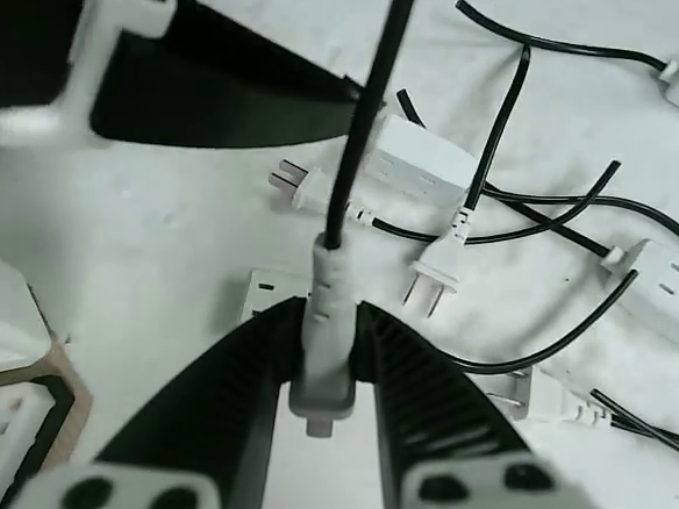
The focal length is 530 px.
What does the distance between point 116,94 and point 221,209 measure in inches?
6.36

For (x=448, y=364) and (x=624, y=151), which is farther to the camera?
(x=624, y=151)

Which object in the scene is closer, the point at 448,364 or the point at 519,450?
the point at 519,450

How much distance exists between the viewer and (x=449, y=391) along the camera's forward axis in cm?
10.0

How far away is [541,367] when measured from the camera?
22.9 cm

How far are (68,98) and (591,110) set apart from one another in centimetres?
26.9

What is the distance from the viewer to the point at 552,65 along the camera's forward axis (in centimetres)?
29.7

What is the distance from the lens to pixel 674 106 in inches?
11.28

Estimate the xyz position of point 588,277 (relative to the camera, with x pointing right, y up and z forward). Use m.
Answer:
(0.116, -0.010, 0.246)

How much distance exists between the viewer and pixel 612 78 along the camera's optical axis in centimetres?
29.3

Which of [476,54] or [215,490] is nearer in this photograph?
[215,490]

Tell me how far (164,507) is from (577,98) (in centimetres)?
29.1

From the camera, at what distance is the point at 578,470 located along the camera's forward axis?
0.705ft

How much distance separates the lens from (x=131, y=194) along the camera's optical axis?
25.9 cm

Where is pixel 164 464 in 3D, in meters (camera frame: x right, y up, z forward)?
(-0.026, -0.031, 0.081)

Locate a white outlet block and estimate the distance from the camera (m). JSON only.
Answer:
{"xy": [261, 294], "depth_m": 0.236}

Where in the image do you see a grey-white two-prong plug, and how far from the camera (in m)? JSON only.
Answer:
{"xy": [320, 368], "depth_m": 0.125}

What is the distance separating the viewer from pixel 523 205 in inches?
10.12

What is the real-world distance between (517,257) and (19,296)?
21.4 cm
